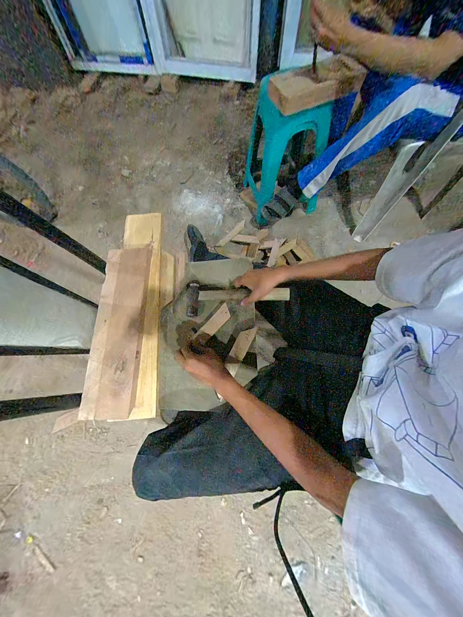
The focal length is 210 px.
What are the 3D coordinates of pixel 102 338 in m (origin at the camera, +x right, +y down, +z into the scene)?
(-0.303, 0.070, 0.489)

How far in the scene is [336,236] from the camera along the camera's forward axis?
3.623 feet

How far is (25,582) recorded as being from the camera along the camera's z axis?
695mm

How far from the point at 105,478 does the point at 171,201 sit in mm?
1377

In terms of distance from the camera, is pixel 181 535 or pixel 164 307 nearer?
pixel 164 307

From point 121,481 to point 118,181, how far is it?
1.44m

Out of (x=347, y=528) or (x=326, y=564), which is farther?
(x=326, y=564)

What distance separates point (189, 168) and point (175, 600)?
2000mm

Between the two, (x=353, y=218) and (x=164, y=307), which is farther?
(x=353, y=218)

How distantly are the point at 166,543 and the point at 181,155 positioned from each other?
1.89m

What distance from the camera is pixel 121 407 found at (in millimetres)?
443

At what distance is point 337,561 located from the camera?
68.1cm

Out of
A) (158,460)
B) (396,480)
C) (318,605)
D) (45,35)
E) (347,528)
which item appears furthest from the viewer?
(45,35)

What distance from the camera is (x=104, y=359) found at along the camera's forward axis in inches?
18.48

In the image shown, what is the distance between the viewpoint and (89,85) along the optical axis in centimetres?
123.7

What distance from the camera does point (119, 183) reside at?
3.877ft

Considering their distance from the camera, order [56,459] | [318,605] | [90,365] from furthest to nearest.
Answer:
[56,459] → [318,605] → [90,365]

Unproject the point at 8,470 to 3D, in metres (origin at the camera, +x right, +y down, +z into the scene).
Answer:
(-0.858, 0.624, 0.802)

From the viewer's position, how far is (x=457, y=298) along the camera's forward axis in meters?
0.22

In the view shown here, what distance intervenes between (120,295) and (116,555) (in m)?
0.90

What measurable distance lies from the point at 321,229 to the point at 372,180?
293 millimetres

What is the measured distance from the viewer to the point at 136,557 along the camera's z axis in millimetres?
708

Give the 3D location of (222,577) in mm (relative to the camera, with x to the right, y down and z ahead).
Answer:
(-30, 900, 697)
